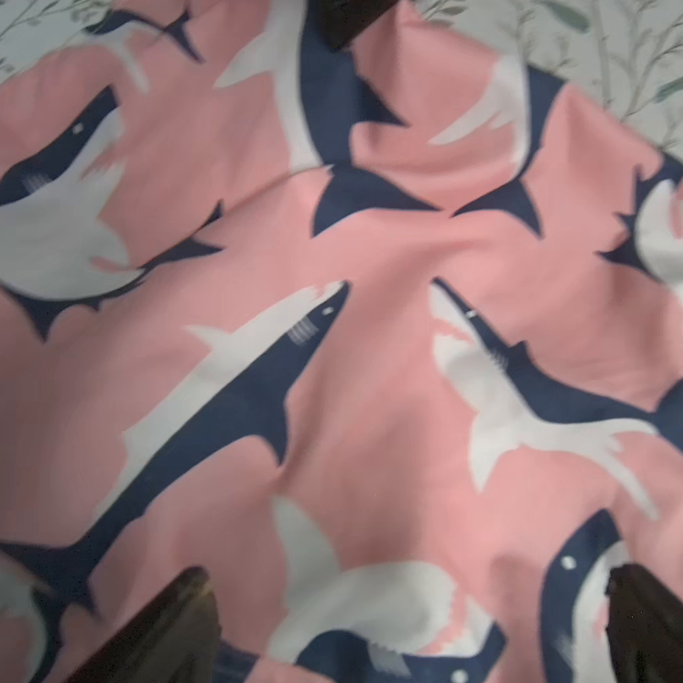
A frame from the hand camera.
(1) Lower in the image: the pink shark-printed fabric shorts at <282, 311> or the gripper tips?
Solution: the gripper tips
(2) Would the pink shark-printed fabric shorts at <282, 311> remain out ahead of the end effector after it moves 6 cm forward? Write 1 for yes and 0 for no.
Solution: 1
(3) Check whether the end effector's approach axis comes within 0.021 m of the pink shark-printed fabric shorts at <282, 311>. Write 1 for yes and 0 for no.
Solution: 0
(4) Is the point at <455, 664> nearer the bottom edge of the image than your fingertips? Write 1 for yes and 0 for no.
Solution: 1
